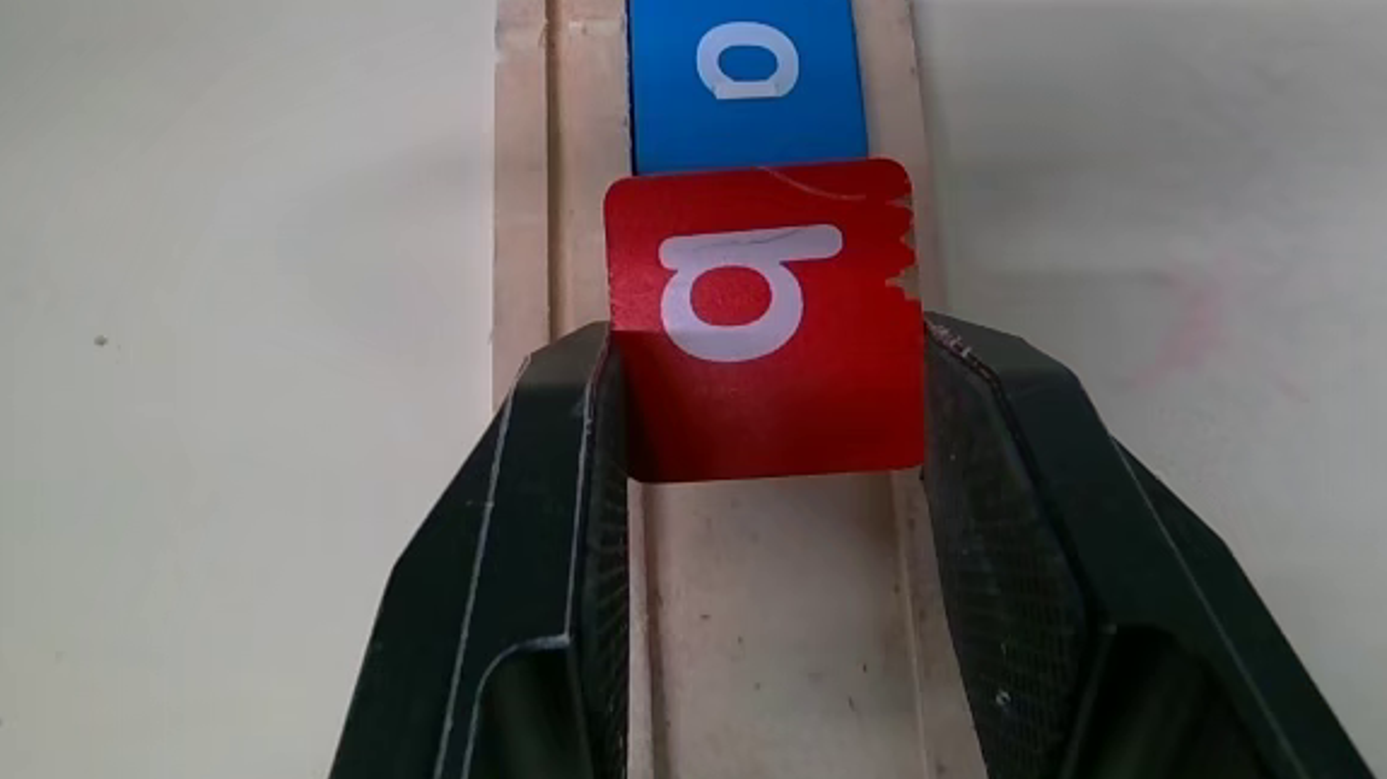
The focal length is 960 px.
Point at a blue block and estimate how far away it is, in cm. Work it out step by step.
Location: (744, 51)
Edge pixels: (630, 71), (856, 58)
Apparent size = sqrt((856 - 630)^2 + (71 - 58)^2) = 226 px
Actual size ≈ 3.1 cm
Depth = focal length * actual size / apparent size = 960 * 3.1 / 226 = 13.2 cm
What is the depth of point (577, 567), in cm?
6.4
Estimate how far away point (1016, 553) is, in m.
0.07
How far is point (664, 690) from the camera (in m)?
0.11
